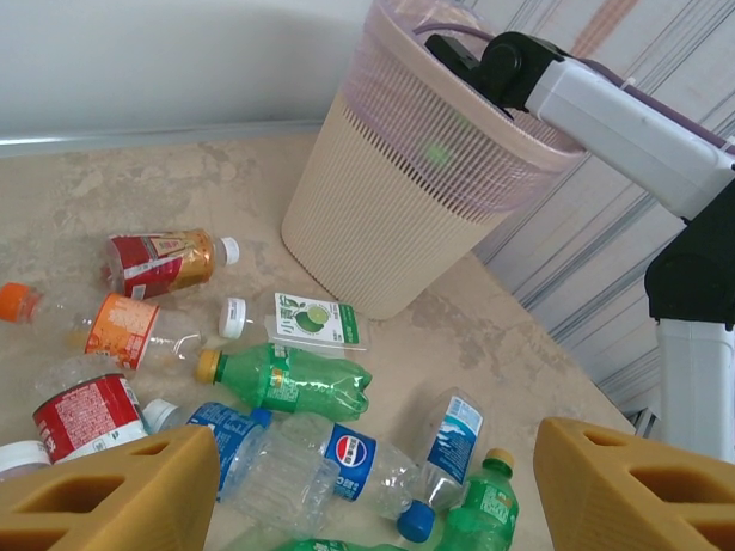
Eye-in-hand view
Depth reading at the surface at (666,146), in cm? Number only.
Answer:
38.5
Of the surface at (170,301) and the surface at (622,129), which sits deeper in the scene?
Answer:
surface at (170,301)
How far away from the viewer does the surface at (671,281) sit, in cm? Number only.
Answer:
38.8
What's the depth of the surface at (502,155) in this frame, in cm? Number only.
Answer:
39.6
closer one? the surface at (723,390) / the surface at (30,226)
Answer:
surface at (723,390)
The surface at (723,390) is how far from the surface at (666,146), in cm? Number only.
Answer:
21.3
